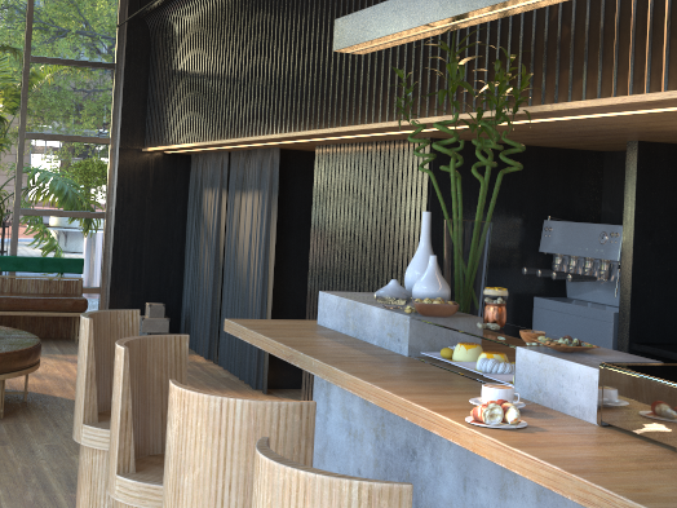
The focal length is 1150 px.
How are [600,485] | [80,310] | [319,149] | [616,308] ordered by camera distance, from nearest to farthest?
[600,485] → [616,308] → [319,149] → [80,310]

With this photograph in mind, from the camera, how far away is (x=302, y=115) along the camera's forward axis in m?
7.46

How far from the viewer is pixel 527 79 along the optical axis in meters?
4.57

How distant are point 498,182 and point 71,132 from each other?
27.8ft

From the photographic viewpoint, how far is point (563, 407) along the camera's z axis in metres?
3.36

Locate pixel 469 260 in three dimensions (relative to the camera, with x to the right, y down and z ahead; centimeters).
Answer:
(53, 2, 465)

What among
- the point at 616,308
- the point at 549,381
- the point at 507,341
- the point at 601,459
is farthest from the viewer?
the point at 616,308

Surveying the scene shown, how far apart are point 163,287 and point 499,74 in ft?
27.5

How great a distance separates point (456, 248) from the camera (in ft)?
15.3

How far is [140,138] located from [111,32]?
122 centimetres

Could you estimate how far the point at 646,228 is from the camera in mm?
6107

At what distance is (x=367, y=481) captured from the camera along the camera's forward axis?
2.14m

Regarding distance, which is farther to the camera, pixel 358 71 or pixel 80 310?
pixel 80 310

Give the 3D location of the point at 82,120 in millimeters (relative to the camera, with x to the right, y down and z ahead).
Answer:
(-2782, -1444, 12335)

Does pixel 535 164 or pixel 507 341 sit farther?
pixel 535 164

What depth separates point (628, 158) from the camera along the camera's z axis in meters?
6.13

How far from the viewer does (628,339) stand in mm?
6109

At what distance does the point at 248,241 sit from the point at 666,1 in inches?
253

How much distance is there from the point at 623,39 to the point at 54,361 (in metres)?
7.62

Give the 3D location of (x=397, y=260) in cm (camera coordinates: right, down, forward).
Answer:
(37, 4, 724)

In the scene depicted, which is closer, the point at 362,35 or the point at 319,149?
the point at 362,35

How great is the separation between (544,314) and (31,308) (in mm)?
6417

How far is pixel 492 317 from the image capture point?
4106mm
